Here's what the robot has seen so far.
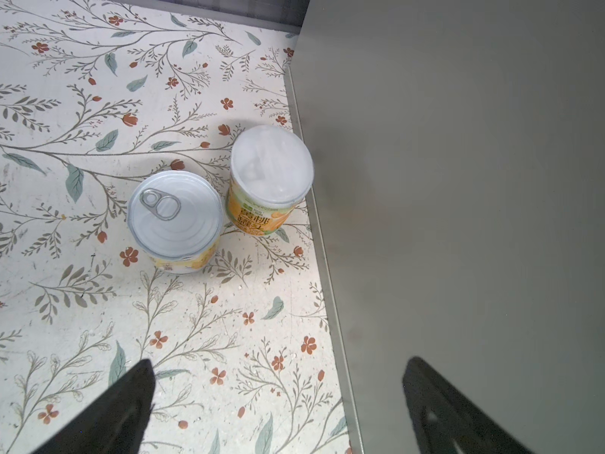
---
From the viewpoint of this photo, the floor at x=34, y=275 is 202mm away.
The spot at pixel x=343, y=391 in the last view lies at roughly 262mm from the camera.
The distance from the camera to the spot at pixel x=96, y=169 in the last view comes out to 247mm.
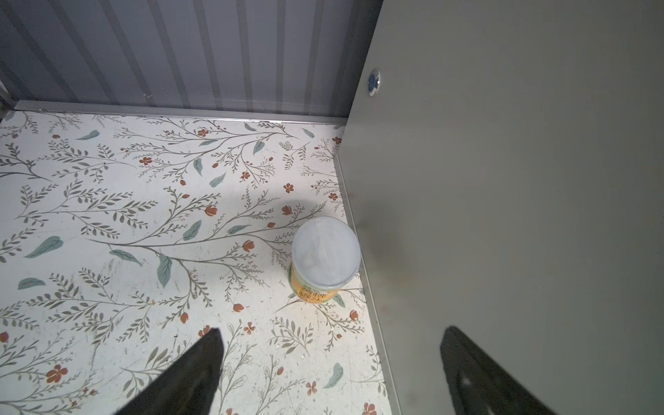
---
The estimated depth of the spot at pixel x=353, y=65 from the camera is 438mm.
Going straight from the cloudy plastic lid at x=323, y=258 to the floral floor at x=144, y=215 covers 255mm.
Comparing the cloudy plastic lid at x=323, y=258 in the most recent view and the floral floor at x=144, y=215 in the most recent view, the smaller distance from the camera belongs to the cloudy plastic lid.
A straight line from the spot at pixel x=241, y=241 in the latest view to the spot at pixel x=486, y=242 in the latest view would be 284mm long.
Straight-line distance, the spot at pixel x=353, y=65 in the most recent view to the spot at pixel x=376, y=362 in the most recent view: 453mm.
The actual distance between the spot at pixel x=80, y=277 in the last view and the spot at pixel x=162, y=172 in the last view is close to 151mm.
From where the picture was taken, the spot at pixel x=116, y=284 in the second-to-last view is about 222mm away.
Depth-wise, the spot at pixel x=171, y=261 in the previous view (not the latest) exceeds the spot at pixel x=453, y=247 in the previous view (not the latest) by 38mm.
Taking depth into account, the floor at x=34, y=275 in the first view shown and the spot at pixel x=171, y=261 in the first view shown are 132mm apart.
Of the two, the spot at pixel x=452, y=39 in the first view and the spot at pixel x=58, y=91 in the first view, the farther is the spot at pixel x=58, y=91 in the first view.
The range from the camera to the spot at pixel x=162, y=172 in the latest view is 346mm.
